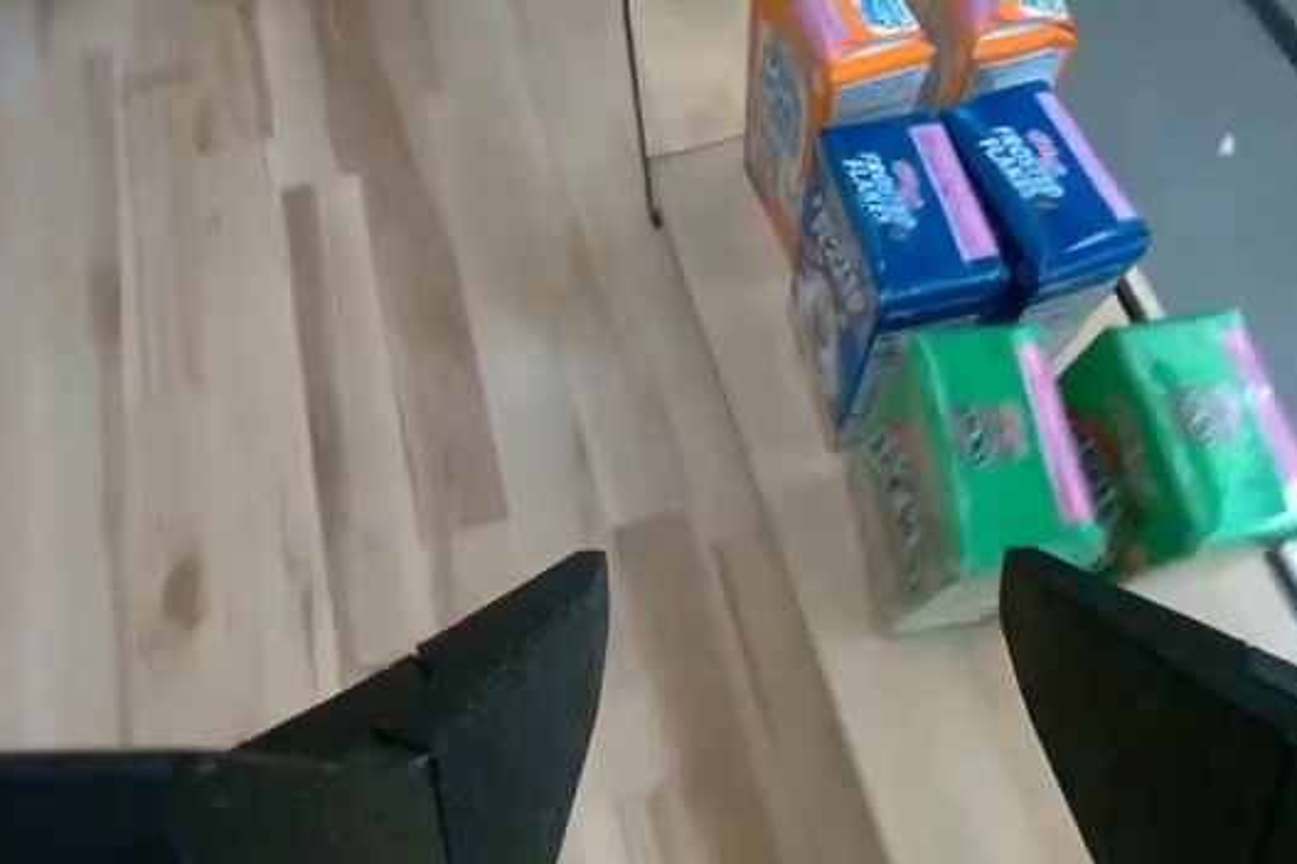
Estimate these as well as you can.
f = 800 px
Prompt: distance camera the blue cereal box at (1076, 235)
Measure in inches. Number only.
Response: 9.8

Prompt: Determine whether the blue cereal box at (1076, 235) is narrower than 3.1 inches.
Response: yes

Prompt: Need the blue cereal box at (1076, 235)'s length. Measure in inches. Number only.
Response: 3.1

Prompt: Please estimate how far the blue cereal box at (1076, 235) lies from the green box at (1192, 454). Measure in inches. Number only.
Response: 3.0

